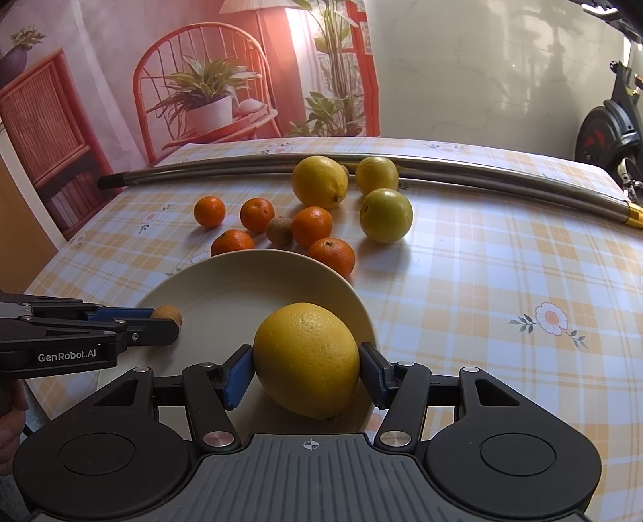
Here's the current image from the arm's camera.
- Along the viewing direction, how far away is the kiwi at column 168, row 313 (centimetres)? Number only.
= 20.8
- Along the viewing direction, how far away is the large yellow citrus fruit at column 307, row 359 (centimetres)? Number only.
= 11.7
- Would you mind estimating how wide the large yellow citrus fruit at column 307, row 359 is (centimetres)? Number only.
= 4.9
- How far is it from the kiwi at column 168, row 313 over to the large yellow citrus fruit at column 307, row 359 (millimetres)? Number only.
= 139
